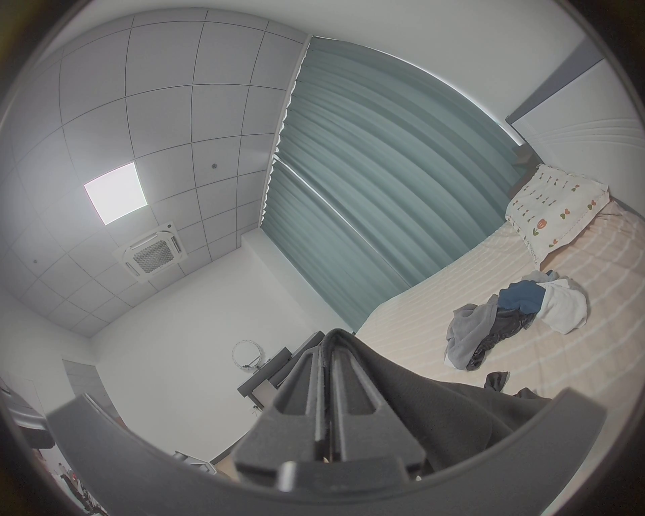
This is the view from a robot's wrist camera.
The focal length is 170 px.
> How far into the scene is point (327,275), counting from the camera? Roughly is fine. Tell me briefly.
Depth: 2.8 m.
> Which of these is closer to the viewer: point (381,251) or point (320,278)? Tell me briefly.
It's point (381,251).
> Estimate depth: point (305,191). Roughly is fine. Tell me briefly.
It's 2.3 m away.
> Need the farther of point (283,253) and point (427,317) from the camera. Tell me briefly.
That's point (283,253).
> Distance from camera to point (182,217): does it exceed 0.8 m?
yes
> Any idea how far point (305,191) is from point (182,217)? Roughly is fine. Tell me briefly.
Looks like 1.7 m.
